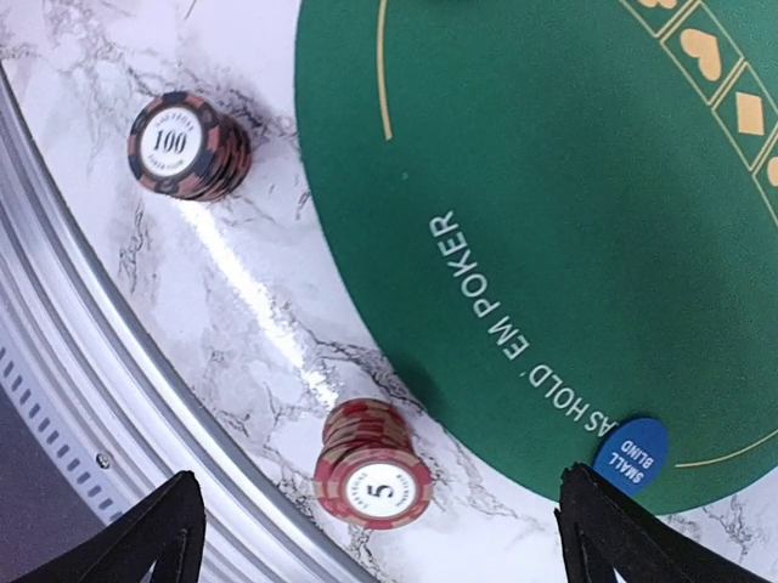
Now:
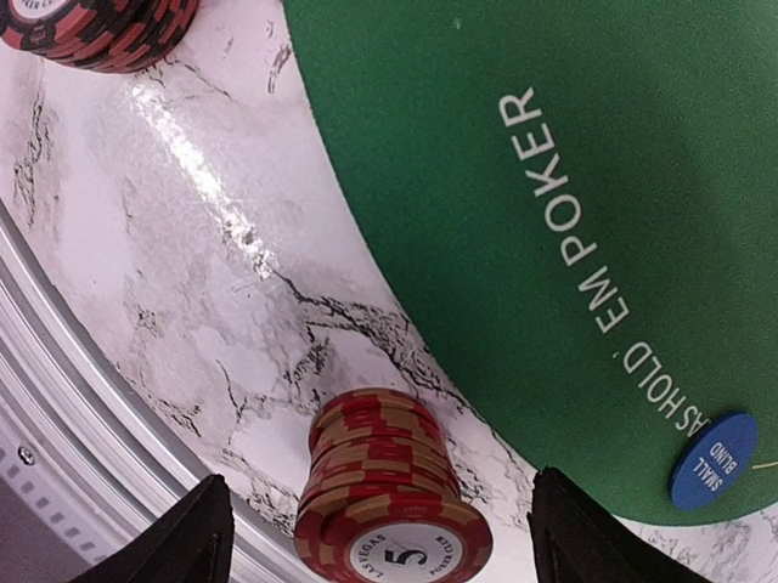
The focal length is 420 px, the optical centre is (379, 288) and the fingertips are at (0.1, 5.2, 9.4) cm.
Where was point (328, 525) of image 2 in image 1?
[333, 469]
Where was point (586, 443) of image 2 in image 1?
[512, 438]
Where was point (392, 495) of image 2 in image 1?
[369, 447]
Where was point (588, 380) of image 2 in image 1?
[505, 392]
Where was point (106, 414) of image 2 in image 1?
[177, 425]
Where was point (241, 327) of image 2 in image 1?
[280, 360]
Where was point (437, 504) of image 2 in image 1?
[395, 452]
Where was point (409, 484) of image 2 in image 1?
[379, 441]
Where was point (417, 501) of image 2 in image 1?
[383, 449]
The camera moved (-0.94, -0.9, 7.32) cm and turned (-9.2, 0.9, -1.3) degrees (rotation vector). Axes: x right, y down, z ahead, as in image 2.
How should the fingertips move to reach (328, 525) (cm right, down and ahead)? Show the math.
In image 1: (333, 469)
Lens distortion: noticeable, but triangulation still works here
With the camera's turn undone = (333, 469) rotated by (9.2, -0.9, 1.3) degrees = (326, 393)
Parallax in y = 393 - 525 = -132 px
Pixels from centre = 393 - 288 = 105 px
Depth = (focal length * move down - pixels from centre * move ahead) / parallax = (420 * (-0.9) - 105 * 7.32) / (-132) = (-378 - 768.6) / (-132) = -1146.6 / (-132) = 8.7 cm
Right of the camera ≈ -1.2 cm
Down from the camera ≈ 5.5 cm
From the fingertips = (right, down, depth) - fingertips = (-1.2, 5.5, 8.7) - (0.1, 5.2, 9.4) = (-1.3, 0.3, -0.7) cm
Is that point where the fingertips would close? yes
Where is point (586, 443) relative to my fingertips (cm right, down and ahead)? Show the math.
In image 1: (512, 438)
Lens distortion: too large to triangulate
Depth by eye ≈ 12.0 cm
Right of the camera ≈ 6.8 cm
Down from the camera ≈ 5.1 cm
From the fingertips = (right, down, depth) - fingertips = (6.8, 5.1, 12.0) - (0.1, 5.2, 9.4) = (6.7, -0.1, 2.6) cm
Is that point where the fingertips would close? no
